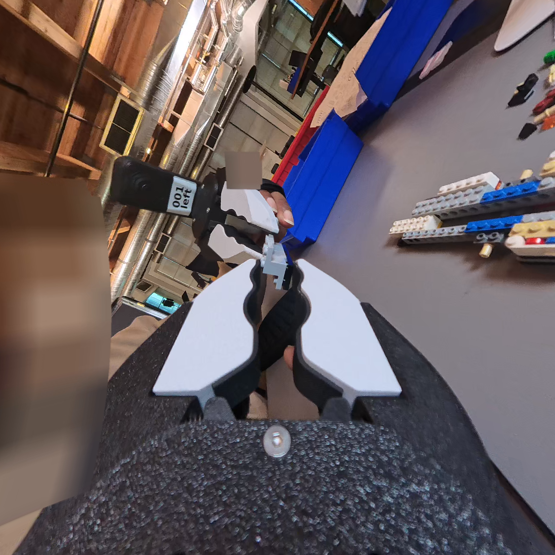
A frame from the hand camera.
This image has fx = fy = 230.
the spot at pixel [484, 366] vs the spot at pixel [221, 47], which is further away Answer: the spot at pixel [221, 47]
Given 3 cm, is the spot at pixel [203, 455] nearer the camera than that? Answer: no
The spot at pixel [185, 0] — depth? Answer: 277.5 cm
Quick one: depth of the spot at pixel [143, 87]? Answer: 291.7 cm
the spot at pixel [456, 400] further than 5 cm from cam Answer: yes
